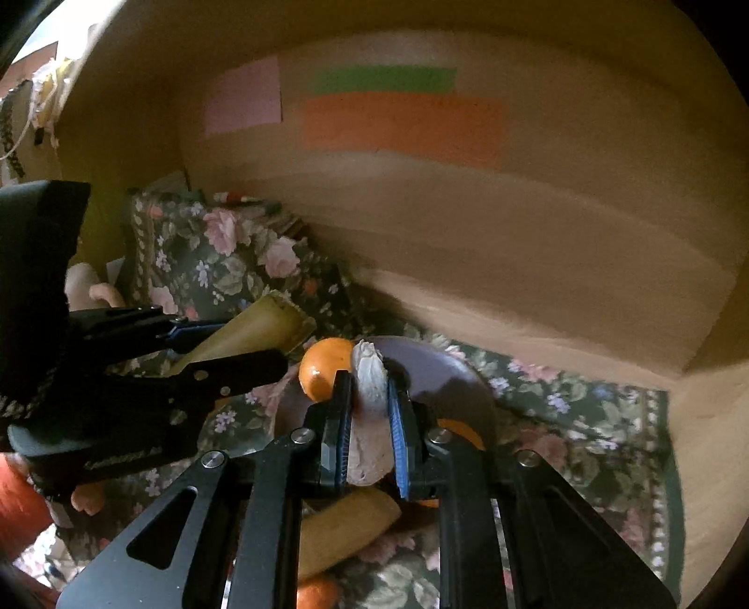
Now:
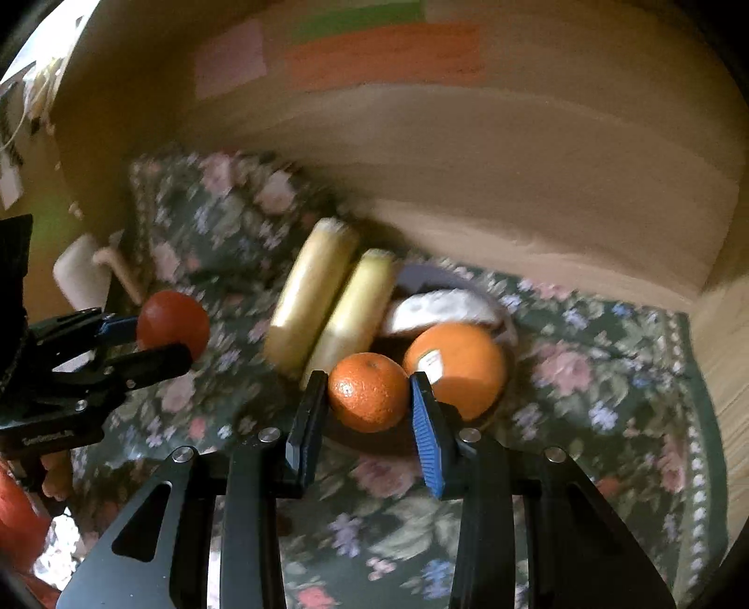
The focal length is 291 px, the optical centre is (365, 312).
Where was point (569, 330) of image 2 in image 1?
[552, 414]
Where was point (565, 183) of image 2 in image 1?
[567, 274]
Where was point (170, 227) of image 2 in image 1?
[170, 272]
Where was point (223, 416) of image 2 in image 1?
hidden
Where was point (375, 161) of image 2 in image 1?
[381, 232]
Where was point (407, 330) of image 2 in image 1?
hidden
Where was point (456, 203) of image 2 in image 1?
[457, 283]
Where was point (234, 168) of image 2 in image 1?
[239, 227]
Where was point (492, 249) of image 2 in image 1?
[486, 329]
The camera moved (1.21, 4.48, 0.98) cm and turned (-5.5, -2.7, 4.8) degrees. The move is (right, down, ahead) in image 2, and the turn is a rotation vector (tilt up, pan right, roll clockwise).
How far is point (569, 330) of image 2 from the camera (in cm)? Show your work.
Match in image 1: (552, 414)
Lens distortion: too large to triangulate
Estimated depth ≈ 22.1 cm
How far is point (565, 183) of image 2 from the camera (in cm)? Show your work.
Match in image 1: (567, 274)
Lens distortion: too large to triangulate
Estimated depth ≈ 19.9 cm
